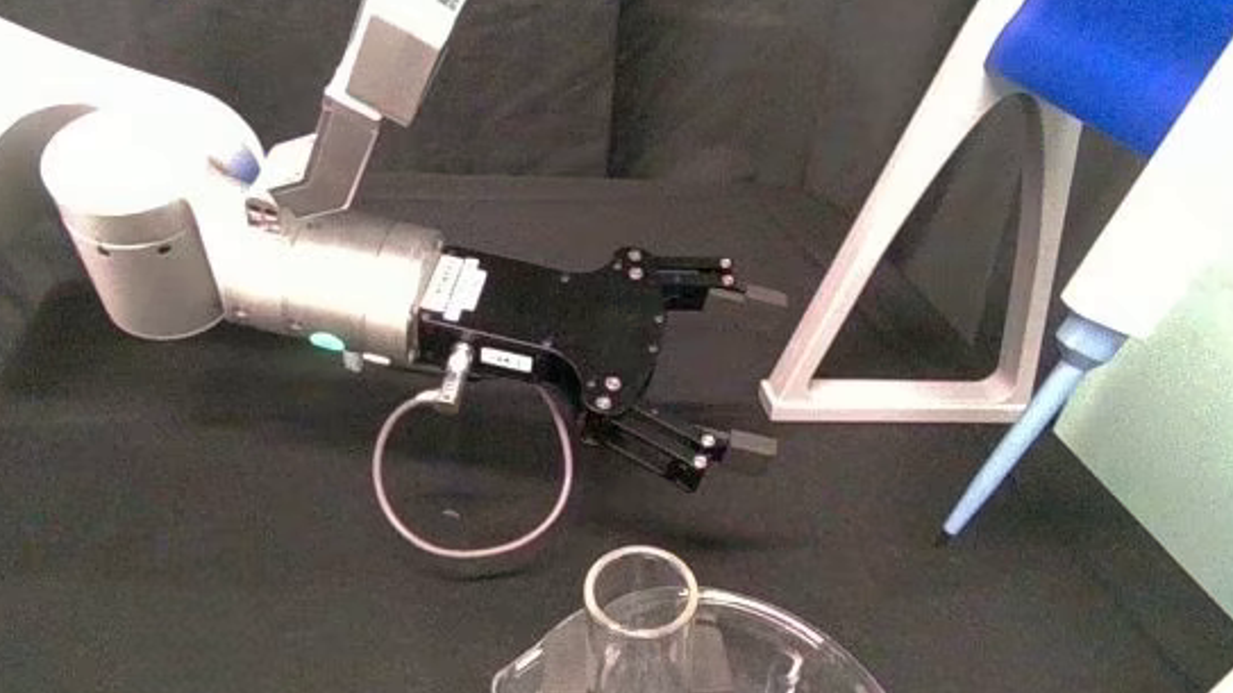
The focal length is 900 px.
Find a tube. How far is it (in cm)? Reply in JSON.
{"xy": [630, 680], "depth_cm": 14.3}
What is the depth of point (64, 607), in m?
0.363
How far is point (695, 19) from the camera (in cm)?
74.4
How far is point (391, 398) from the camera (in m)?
0.498
